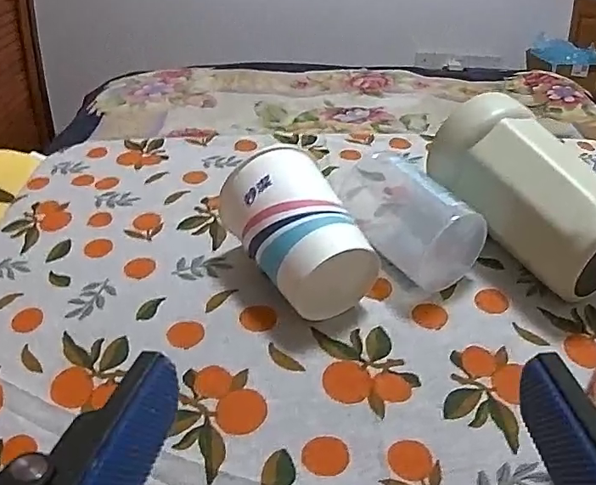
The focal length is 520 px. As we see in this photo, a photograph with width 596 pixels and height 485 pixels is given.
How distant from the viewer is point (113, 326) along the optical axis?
27.8 centimetres

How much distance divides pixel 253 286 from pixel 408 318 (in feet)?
0.303

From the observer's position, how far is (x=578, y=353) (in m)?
0.259

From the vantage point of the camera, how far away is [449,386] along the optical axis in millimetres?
246

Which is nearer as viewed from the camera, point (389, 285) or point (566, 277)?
point (566, 277)

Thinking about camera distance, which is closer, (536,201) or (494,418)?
(494,418)

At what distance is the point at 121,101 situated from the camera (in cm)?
122.3

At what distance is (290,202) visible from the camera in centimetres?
27.6

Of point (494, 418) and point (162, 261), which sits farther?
point (162, 261)

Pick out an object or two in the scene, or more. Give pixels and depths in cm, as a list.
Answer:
- orange-print cloth (204, 472): 20.8 cm

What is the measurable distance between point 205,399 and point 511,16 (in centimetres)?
236.8

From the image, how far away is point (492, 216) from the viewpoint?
30.6cm

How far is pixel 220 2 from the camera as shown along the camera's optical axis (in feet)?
6.540

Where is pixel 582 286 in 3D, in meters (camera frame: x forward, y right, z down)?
(0.276, 0.168, 0.028)

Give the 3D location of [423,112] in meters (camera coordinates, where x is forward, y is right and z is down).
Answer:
(1.217, 0.302, -0.316)

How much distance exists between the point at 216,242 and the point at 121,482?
261mm

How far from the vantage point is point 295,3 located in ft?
6.627

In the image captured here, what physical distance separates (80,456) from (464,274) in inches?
10.51
